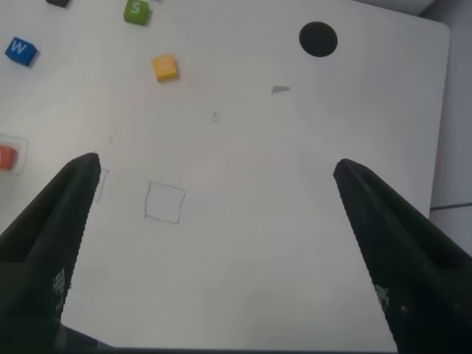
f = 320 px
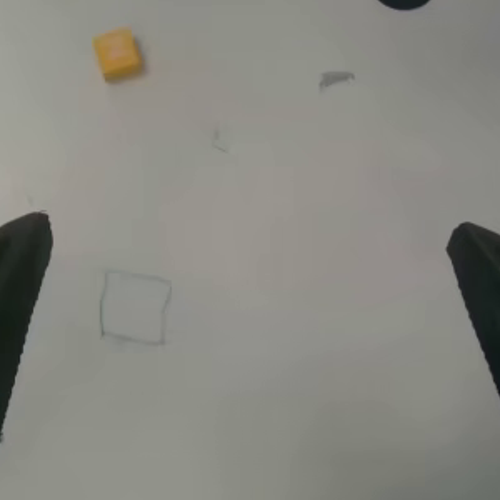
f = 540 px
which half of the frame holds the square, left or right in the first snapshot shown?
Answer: left
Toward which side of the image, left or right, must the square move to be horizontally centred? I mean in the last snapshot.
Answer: right
